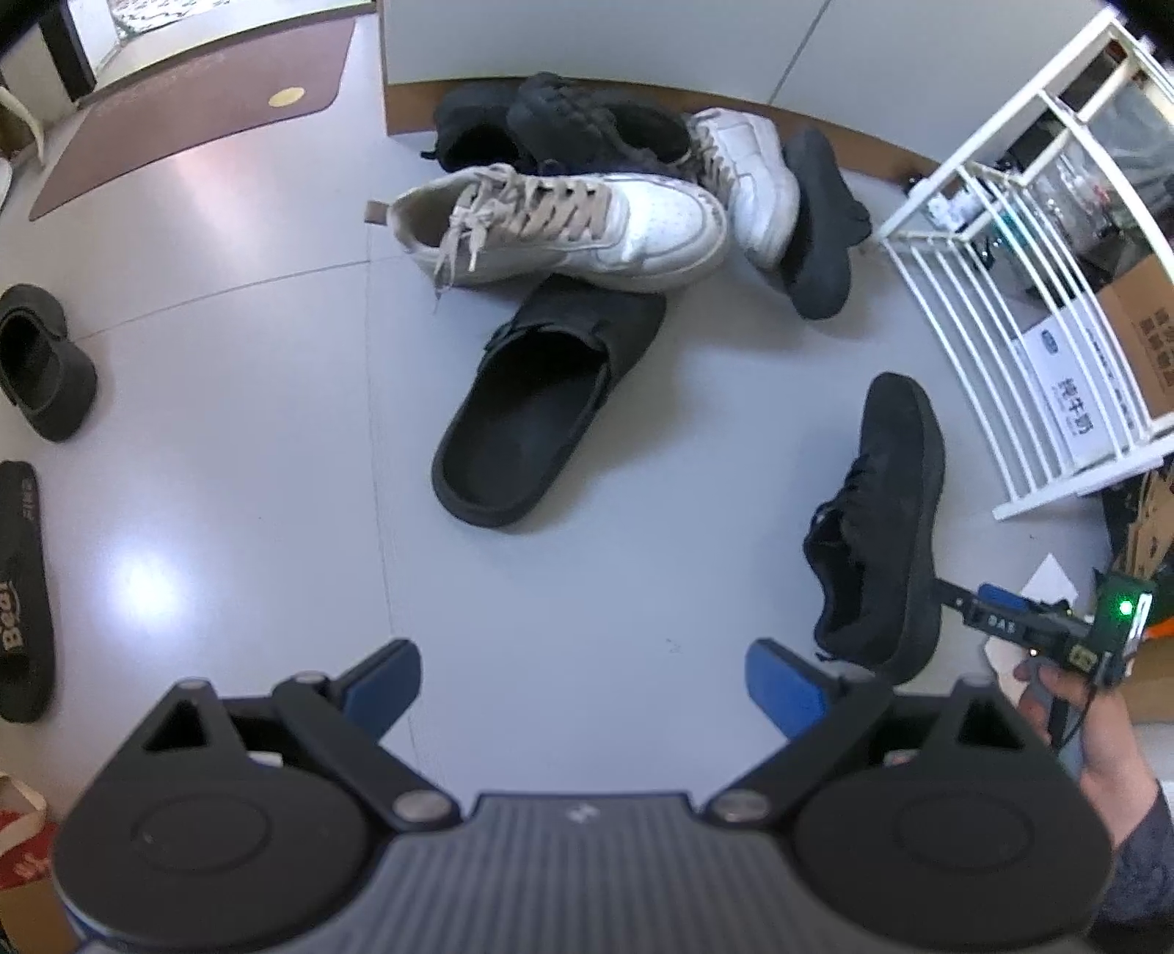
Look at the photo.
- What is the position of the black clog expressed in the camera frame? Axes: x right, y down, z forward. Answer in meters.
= (-0.032, -0.086, 0.428)
